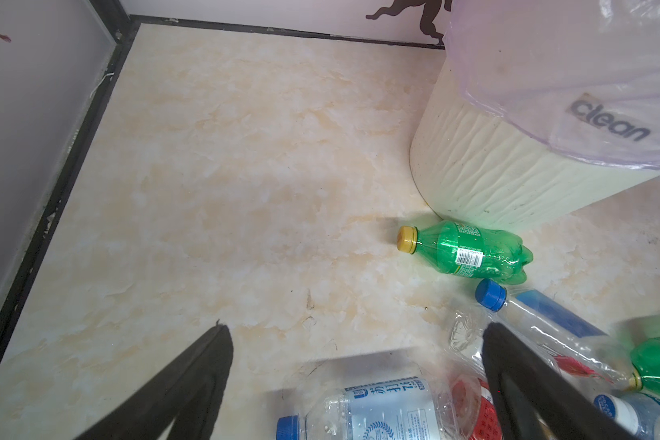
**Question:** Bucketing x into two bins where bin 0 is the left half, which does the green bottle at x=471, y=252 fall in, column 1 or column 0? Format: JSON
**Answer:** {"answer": "column 1"}

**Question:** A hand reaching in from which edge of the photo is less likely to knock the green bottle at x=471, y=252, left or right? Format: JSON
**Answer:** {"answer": "left"}

